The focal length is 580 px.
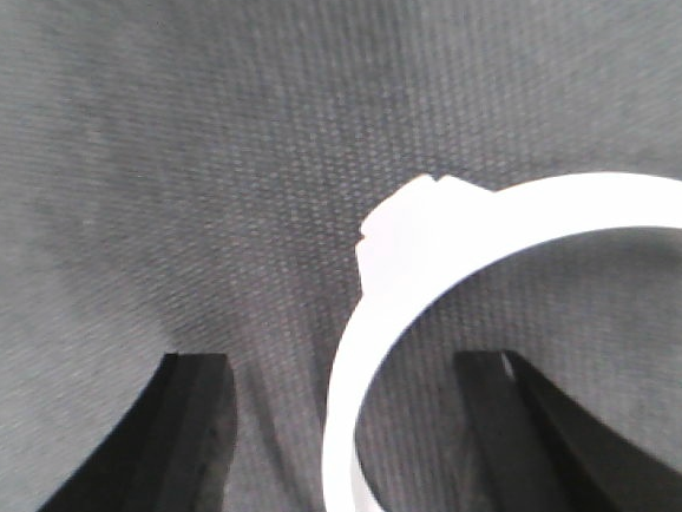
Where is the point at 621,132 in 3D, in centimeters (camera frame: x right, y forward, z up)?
(5.4, 11.3, 2.4)

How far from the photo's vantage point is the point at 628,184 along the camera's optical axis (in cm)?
11.3

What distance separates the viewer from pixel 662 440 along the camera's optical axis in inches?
5.39

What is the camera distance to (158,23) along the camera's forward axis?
112 millimetres

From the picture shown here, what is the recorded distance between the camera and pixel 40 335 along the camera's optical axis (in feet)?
0.45

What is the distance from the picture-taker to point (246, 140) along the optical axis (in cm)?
11.8

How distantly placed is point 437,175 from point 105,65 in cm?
7.0

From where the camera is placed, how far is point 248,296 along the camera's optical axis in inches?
5.13

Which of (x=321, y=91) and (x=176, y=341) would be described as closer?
(x=321, y=91)

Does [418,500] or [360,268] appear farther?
[418,500]

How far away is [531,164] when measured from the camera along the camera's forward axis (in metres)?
0.12

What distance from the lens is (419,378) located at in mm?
135

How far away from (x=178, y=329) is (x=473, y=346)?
6.8cm

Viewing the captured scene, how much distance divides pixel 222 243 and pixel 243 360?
0.094 ft

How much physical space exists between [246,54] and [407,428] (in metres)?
0.09

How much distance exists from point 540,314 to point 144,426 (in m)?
0.09

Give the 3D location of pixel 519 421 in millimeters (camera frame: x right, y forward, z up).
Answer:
(28, 93, -26)

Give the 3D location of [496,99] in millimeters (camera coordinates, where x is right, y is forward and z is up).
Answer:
(30, 112, 30)

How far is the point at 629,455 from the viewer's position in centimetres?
7.7

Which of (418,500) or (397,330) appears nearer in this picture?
(397,330)

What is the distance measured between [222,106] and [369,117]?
30mm
